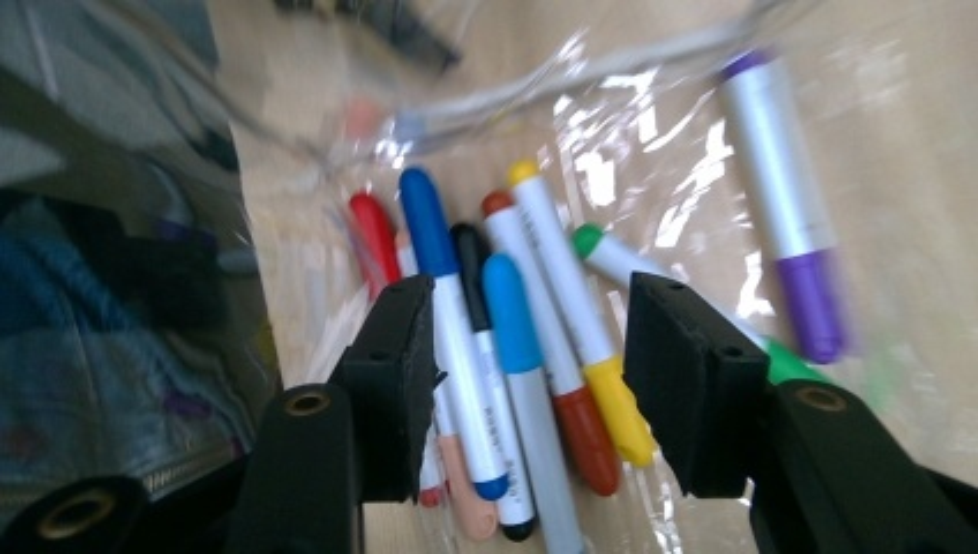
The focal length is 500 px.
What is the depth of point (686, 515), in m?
0.22
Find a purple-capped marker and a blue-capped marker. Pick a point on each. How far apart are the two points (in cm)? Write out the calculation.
Purple-capped marker: at (755, 88), depth: about 21.5 cm
Blue-capped marker: at (457, 354), depth: about 20.4 cm
Difference across the image: about 17.0 cm
Depth difference = 21.5 - 20.4 = 1.1 cm
Distance = sqrt(difference across the image^2 + depth difference^2) = sqrt(17.0^2 + 1.1^2) = 17.0 cm
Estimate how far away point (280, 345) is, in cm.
22.4
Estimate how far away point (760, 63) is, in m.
0.21
